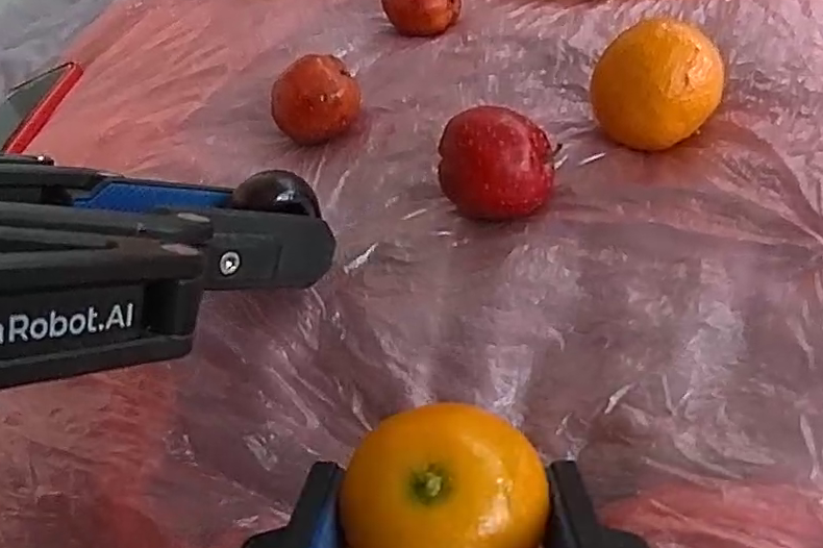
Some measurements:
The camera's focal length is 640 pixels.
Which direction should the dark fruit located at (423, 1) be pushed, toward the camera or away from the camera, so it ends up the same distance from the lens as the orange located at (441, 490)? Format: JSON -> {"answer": "toward the camera"}
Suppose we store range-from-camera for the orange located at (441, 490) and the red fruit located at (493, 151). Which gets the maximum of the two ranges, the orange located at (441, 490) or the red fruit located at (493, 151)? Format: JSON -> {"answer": "the red fruit"}
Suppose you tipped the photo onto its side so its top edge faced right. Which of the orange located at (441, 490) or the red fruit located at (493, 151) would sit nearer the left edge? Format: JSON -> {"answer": "the orange"}
